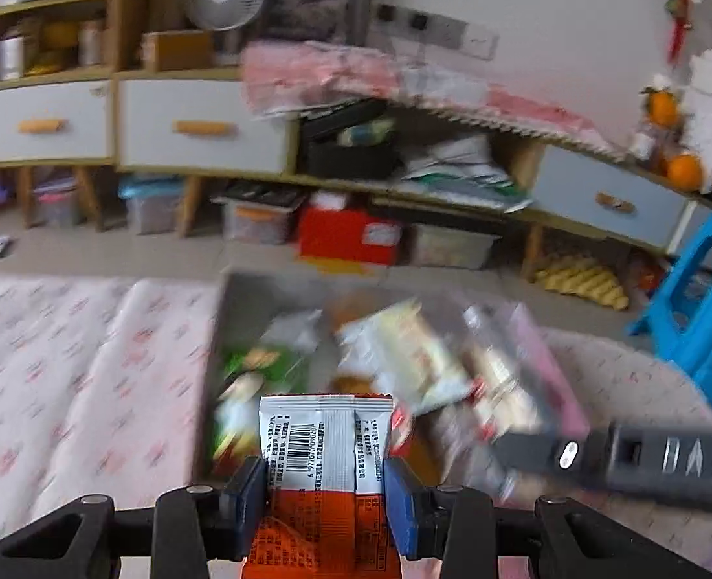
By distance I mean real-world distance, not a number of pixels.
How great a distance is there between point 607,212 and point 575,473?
1123 millimetres

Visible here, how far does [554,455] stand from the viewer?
0.145 metres

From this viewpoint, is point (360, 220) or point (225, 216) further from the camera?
point (225, 216)

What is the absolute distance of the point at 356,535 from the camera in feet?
0.432

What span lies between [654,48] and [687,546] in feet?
4.474

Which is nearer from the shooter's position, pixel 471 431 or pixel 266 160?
pixel 471 431

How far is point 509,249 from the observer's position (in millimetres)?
1277

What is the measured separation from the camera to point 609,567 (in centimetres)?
6.1

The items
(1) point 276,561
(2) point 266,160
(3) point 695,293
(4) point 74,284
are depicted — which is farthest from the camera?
(3) point 695,293

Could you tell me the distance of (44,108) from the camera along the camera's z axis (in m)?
0.865

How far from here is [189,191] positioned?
1.044 metres

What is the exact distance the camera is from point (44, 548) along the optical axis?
6.7cm

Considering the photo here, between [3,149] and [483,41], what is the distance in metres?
1.215

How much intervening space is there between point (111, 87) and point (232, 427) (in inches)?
36.37

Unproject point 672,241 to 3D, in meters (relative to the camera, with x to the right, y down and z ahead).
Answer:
(0.869, -0.161, 1.119)

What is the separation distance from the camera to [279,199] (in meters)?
1.056

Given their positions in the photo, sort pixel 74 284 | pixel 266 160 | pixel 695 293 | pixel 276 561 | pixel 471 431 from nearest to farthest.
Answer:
pixel 276 561
pixel 471 431
pixel 74 284
pixel 266 160
pixel 695 293

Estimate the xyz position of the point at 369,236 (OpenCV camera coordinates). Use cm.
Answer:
(3.1, -12.0, 109.8)

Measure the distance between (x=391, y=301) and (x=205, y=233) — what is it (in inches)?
33.81

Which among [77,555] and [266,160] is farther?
[266,160]

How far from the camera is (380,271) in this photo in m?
1.113

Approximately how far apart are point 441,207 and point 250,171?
0.427 metres

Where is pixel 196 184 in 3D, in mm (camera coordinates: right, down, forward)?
(-354, -245, 1037)
